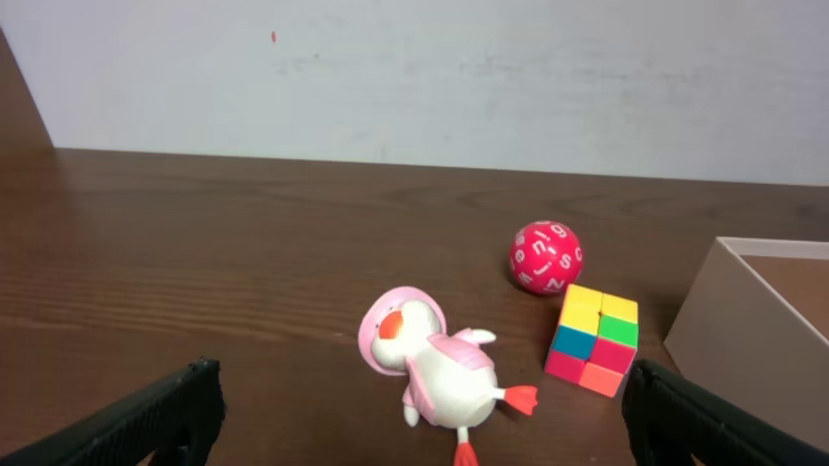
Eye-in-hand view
If the duck at pixel (454, 394) and the colour cube at pixel (593, 344) swapped places, which one would move leftward in the picture, the colour cube at pixel (593, 344) or the duck at pixel (454, 394)? -> the colour cube
If the hand sits mid-frame, which side of it, left or right, has less room to spare because of the colour cube at pixel (593, 344)? -> right
